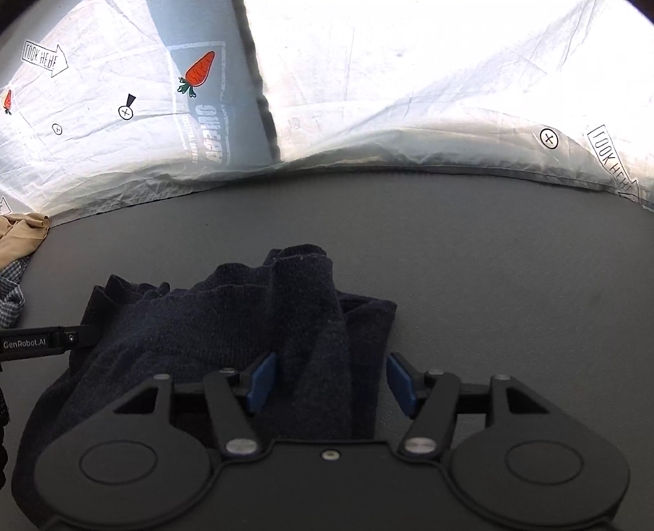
In this image, the point at [372, 25] is behind the point at [383, 417] by roughly 60mm.
The distance between the lens and the point at [111, 128] is 330mm.
Measured from the camera, the point at [433, 246] is 261mm away.
Between the point at [372, 100] and the point at [552, 339], the greater distance from the camera belongs to the point at [372, 100].
